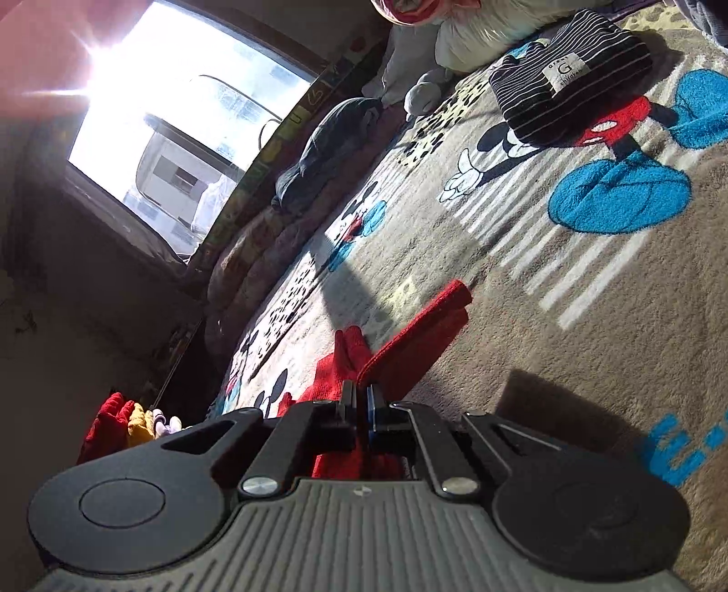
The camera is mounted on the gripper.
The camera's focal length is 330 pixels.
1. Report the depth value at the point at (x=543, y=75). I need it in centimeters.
Close to 25.8 centimeters.
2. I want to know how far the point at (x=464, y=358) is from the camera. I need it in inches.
Maybe 9.1 inches.
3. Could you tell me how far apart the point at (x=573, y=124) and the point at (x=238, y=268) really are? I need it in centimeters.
Roughly 139.4 centimeters in a straight line.
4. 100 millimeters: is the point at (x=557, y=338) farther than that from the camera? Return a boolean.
True
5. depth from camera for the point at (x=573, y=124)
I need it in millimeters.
Approximately 248 millimeters.
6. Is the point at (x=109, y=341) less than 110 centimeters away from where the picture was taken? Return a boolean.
False
